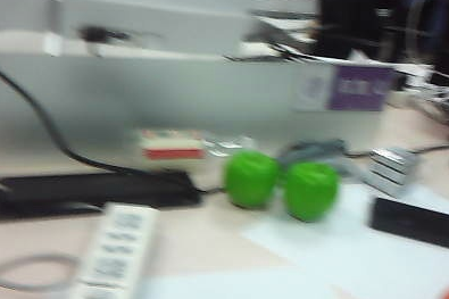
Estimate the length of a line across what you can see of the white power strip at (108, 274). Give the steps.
Real size ≈ 6.0 cm
Endpoints: (81, 265), (138, 284)
Size in pixels = √((138 − 81)² + (284 − 265)²) = 60 px
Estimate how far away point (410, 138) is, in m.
1.058
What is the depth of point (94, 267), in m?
0.508
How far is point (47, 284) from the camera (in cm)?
49.4
